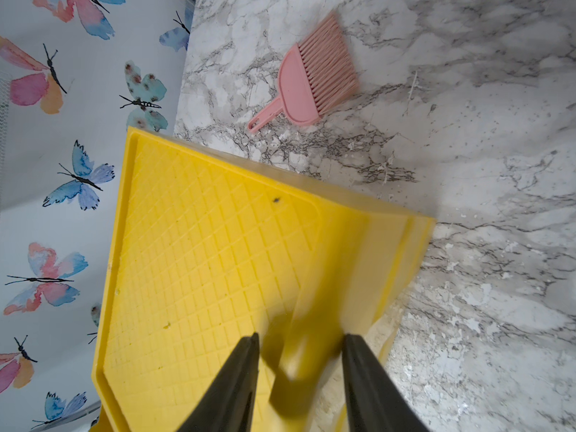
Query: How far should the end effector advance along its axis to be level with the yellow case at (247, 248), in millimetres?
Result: 26
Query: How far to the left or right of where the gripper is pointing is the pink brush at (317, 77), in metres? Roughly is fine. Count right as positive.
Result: +0.03
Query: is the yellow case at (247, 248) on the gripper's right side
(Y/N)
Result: N.
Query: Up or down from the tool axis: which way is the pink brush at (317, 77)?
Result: up
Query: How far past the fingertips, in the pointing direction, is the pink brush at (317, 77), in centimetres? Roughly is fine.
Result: 32
